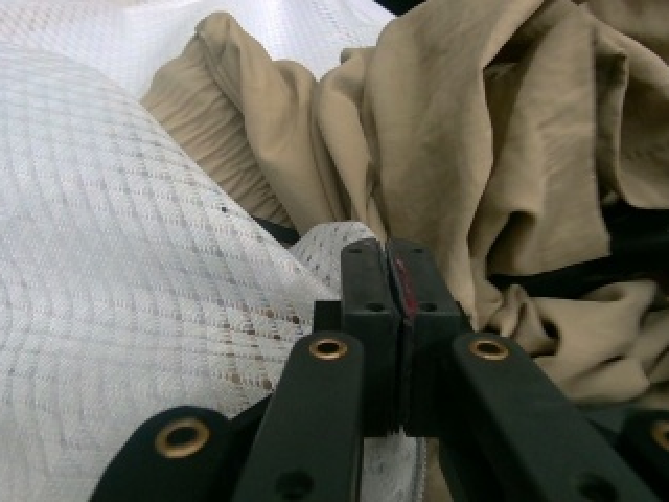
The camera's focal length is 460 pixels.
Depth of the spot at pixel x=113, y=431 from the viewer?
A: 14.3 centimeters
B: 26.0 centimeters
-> A: 14.3 centimeters
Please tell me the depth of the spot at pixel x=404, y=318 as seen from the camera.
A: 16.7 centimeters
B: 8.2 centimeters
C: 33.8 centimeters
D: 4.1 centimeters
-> B: 8.2 centimeters
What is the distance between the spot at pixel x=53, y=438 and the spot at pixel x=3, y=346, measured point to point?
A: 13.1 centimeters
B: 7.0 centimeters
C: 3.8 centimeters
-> C: 3.8 centimeters
